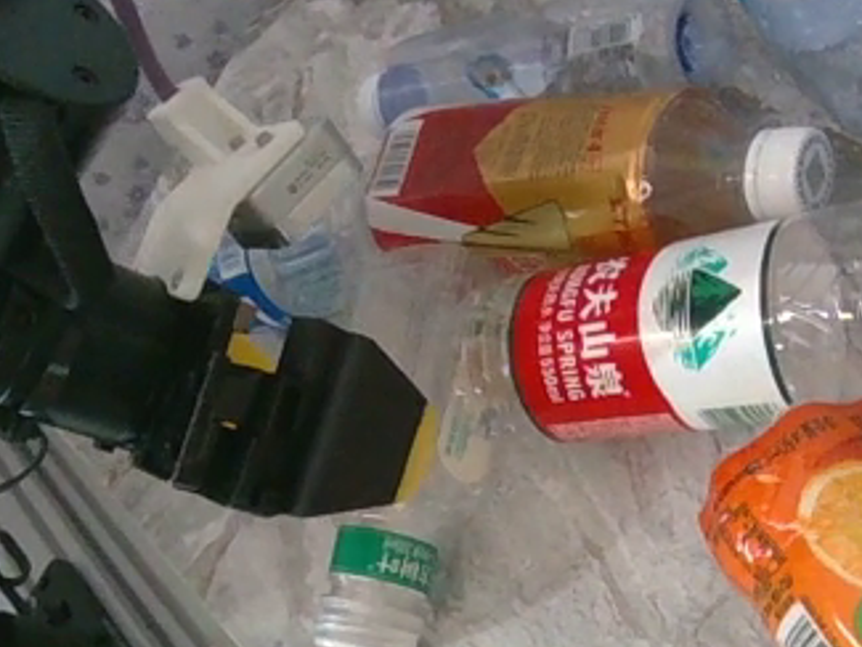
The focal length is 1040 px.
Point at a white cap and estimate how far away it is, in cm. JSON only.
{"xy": [786, 171], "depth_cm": 32.6}
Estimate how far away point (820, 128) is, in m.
0.361
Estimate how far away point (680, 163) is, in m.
0.344
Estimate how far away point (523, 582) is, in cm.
39.4
